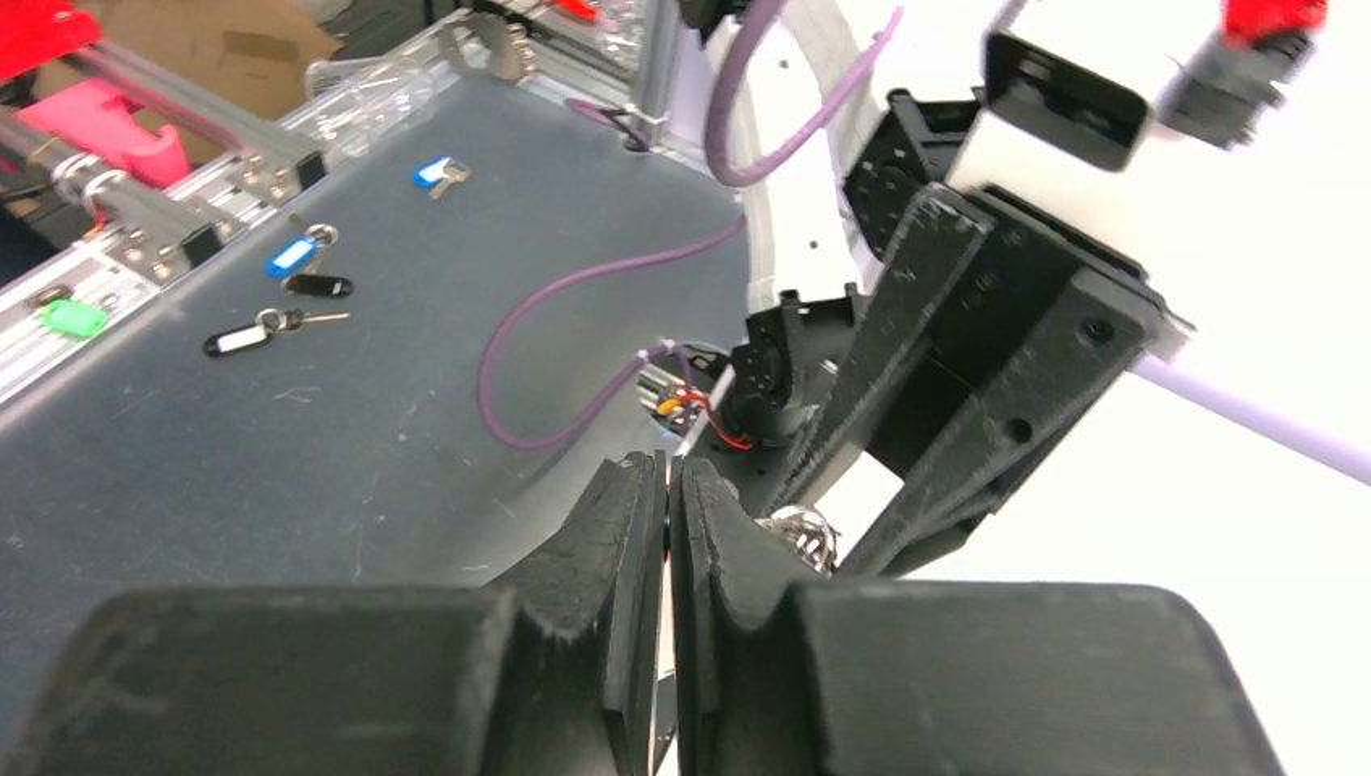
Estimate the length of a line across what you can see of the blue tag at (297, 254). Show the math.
Physical span ≈ 4.6 cm
Edges: (270, 275), (315, 241)
Span in pixels = √((315 - 270)² + (275 - 241)²) = 56 px
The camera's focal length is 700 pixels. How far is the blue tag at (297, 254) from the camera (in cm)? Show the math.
Distance from the camera = focal length × physical span / span in pixels = 700 × 4.6 / 56 = 57.5 cm
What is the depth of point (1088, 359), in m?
0.174
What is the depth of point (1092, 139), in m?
0.170
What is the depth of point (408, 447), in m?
0.510
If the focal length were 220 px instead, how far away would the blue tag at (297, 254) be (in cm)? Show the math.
Distance from the camera = focal length × physical span / span in pixels = 220 × 4.6 / 56 = 18.1 cm
